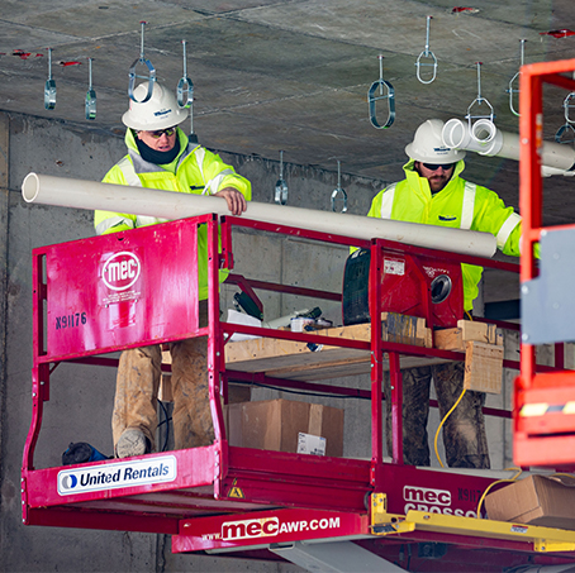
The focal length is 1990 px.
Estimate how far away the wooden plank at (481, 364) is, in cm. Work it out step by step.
Edges: (483, 342), (483, 392)
Real span ≈ 33.4 cm
Apparent span = 392 - 342 = 50 px
Depth = focal length × real span / apparent span = 1990 × 33.4 / 50 = 1329.3 cm
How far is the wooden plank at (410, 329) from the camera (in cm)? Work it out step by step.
Edges: (381, 325), (431, 333)
Real span ≈ 33.4 cm
Apparent span = √((431 - 381)² + (333 - 325)²) = 51 px
Depth = focal length × real span / apparent span = 1990 × 33.4 / 51 = 1303.3 cm
